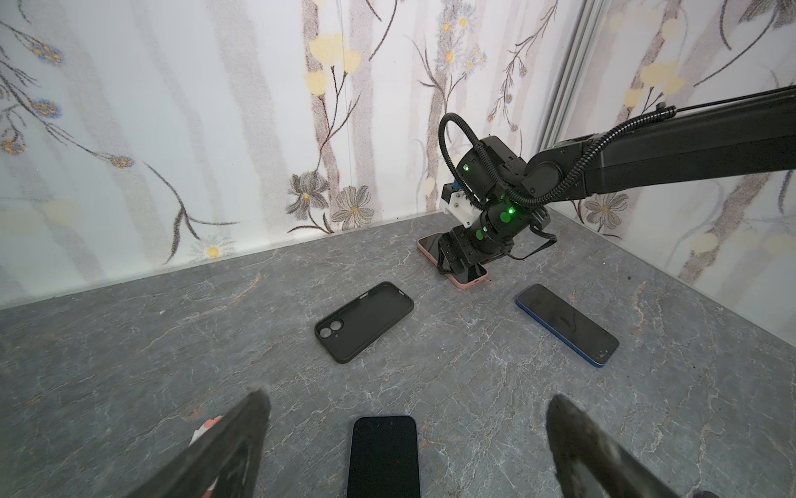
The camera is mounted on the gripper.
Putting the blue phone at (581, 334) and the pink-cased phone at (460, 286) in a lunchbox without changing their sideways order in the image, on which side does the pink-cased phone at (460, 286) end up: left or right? left
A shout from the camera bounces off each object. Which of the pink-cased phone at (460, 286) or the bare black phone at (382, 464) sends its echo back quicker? the bare black phone
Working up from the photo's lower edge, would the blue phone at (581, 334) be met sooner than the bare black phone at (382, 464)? no
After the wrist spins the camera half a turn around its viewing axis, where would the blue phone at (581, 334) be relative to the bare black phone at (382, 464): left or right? left
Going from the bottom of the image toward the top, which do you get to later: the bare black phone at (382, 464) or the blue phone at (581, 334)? the blue phone
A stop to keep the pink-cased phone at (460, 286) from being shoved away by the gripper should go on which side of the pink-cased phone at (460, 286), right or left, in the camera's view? right
